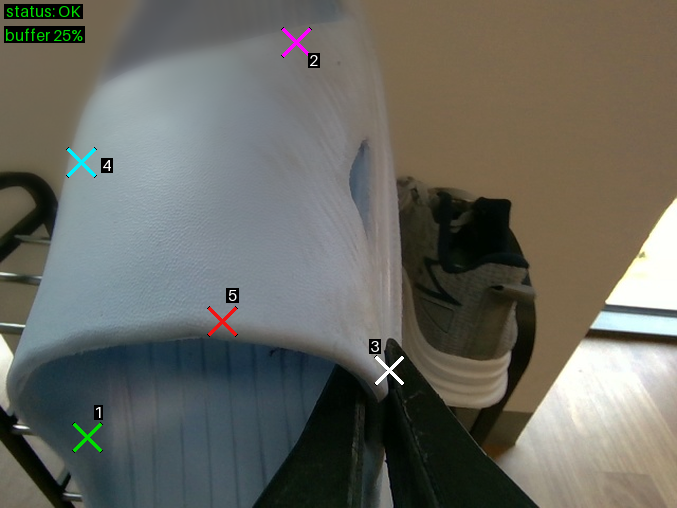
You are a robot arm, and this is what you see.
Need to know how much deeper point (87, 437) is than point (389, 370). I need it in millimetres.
24

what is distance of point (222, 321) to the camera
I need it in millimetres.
64

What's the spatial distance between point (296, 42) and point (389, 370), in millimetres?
74

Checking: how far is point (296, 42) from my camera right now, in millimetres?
94

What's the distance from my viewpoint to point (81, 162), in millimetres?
89

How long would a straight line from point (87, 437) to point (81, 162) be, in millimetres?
68

